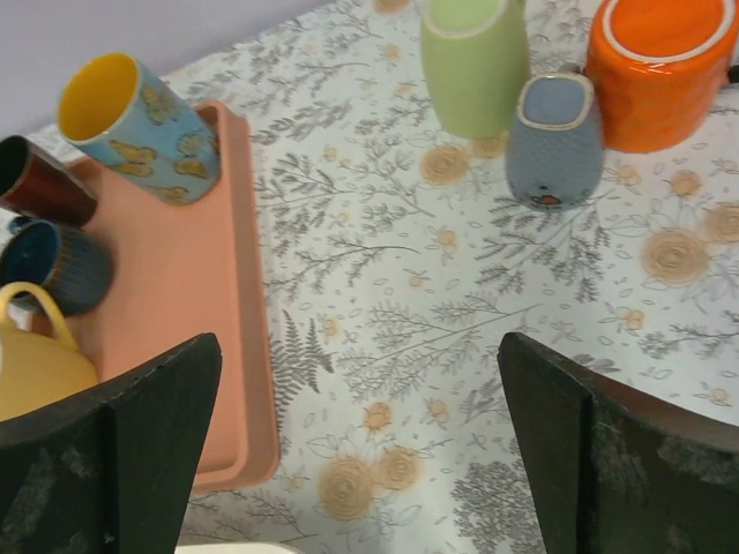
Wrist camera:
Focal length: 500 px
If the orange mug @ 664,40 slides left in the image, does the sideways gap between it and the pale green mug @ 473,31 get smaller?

yes

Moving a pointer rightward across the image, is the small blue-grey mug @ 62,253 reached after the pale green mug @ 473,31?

no

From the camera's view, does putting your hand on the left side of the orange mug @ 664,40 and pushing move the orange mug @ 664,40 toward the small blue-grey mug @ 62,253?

no

